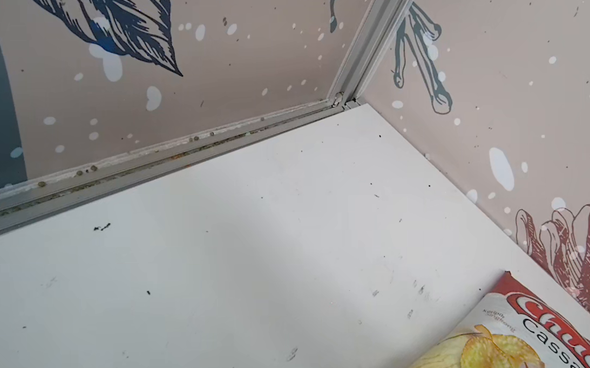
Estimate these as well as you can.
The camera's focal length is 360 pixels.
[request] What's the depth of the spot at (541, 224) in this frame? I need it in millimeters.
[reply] Approx. 502 mm.
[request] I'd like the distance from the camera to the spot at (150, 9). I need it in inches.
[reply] Approx. 12.9 in.
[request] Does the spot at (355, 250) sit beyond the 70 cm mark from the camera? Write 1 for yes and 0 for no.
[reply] 0
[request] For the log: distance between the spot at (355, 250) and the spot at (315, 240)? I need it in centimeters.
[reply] Approx. 4.5 cm.
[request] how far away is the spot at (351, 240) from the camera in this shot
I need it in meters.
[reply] Approx. 0.375 m.
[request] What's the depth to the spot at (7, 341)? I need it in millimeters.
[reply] Approx. 224 mm.
